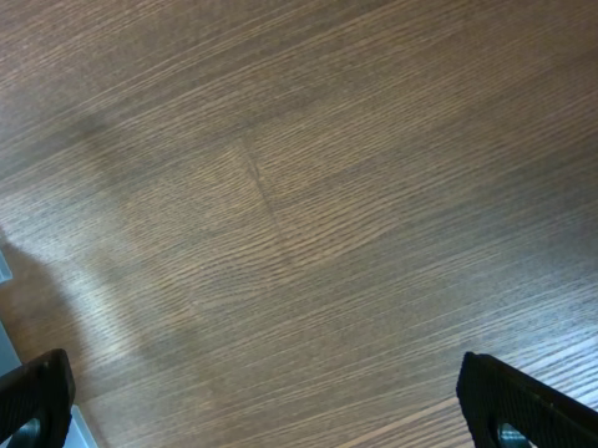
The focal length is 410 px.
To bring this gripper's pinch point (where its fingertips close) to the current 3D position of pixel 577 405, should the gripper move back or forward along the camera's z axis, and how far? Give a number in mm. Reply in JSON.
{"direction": "back", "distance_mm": 24}

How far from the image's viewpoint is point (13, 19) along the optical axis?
27.7 cm

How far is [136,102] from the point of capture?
278 millimetres

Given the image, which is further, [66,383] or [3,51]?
[3,51]

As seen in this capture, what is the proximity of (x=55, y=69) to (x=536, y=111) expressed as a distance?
0.335 metres

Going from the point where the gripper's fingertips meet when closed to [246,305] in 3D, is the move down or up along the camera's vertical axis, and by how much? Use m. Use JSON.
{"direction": "down", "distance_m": 0.022}

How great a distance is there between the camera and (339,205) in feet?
0.914

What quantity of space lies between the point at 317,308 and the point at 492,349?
121 mm

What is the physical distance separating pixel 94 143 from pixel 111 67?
0.181 feet

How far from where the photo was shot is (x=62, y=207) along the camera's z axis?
0.915ft

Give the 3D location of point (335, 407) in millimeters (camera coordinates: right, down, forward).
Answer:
(25, 127, 281)

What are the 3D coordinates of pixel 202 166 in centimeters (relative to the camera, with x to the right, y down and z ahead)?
(-6.7, -4.0, 27.8)

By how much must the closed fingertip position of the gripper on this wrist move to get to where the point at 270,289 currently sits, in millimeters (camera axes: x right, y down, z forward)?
(-14, 11, 185)

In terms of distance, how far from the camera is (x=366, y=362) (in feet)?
0.919

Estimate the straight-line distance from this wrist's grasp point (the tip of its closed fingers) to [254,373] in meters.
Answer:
0.200

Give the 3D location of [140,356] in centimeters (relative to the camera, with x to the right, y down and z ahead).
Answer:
(-11.3, 9.4, 28.0)

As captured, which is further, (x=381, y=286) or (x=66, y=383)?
(x=381, y=286)

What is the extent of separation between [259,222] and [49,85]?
18.1cm

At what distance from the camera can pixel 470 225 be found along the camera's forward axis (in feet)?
0.914

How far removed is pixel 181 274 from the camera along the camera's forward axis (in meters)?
0.280

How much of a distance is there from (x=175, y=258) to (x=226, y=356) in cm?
7.8

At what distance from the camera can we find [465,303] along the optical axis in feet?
0.916

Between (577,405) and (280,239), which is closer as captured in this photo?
(577,405)

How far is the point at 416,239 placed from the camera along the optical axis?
0.915 feet

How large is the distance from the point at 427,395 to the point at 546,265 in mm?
118
